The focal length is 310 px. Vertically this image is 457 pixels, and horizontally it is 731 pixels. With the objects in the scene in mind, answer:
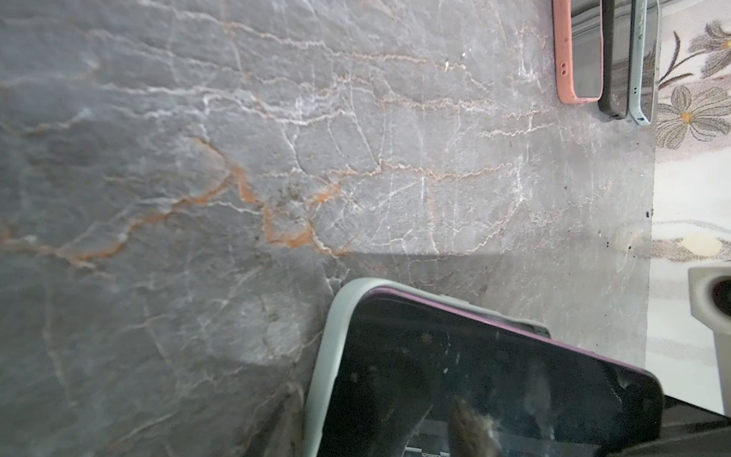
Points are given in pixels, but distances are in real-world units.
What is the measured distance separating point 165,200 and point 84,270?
0.021m

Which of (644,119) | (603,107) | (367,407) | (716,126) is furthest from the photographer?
(716,126)

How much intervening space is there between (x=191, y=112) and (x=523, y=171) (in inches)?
7.22

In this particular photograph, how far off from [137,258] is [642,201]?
0.572 meters

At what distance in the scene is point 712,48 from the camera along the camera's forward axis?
0.500 metres

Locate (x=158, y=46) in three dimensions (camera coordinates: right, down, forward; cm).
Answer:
(-4.9, -4.0, 7.6)

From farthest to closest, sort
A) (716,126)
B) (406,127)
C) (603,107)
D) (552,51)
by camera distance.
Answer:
(716,126) > (603,107) > (552,51) > (406,127)

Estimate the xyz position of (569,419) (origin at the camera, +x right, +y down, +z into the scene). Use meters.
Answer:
(0.082, 0.071, 0.120)

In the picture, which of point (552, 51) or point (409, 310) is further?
point (552, 51)

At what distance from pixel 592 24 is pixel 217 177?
302 mm

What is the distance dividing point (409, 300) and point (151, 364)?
2.87 inches

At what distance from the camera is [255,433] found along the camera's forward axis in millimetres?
92

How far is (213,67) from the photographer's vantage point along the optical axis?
0.272 ft

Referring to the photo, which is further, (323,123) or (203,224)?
(323,123)

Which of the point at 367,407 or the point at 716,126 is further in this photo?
the point at 716,126

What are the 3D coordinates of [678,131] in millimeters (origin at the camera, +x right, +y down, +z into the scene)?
(549, -159, 526)

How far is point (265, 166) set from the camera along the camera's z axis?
0.302 feet

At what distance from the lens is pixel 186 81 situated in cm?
7.9

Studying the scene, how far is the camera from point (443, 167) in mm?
144

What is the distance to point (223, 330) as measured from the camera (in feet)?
0.281

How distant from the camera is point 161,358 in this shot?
0.253 ft

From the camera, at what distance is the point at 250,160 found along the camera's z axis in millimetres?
89

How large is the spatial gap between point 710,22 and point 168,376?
838 mm
